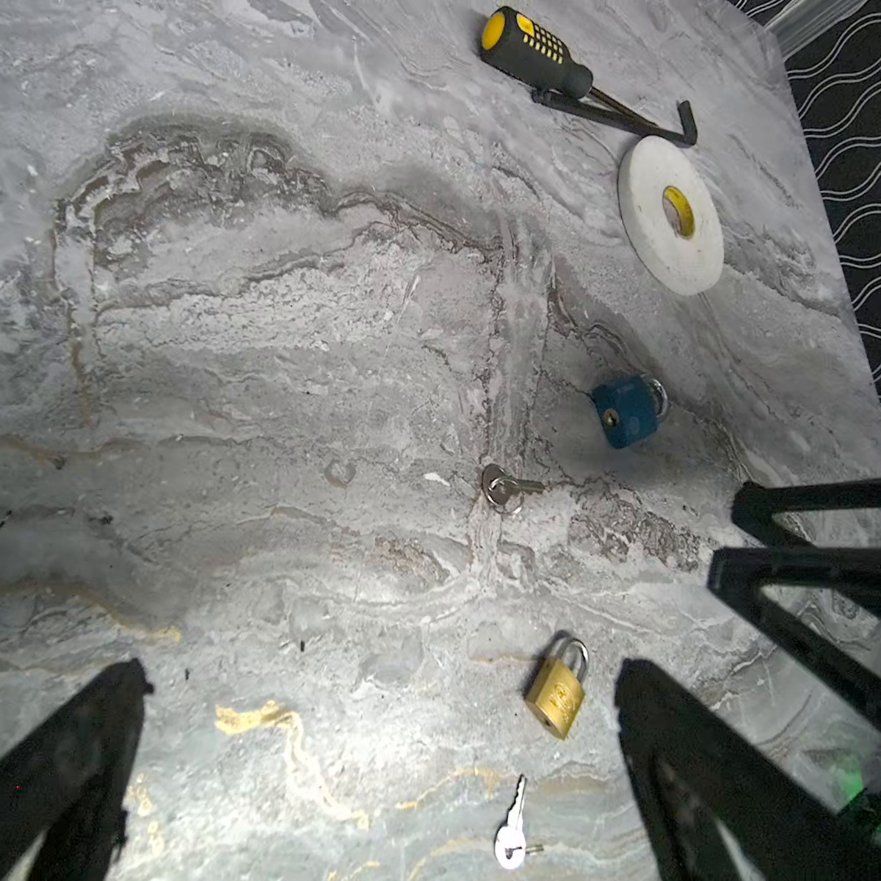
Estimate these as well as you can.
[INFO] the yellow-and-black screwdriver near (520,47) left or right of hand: right
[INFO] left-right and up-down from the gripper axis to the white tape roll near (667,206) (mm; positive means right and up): [232, 48]
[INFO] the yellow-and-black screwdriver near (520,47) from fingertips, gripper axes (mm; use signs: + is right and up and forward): [90, 140, 305]
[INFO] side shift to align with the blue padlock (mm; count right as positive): 156
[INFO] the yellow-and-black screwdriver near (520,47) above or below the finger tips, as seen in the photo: above
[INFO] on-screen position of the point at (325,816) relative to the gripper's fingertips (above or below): below
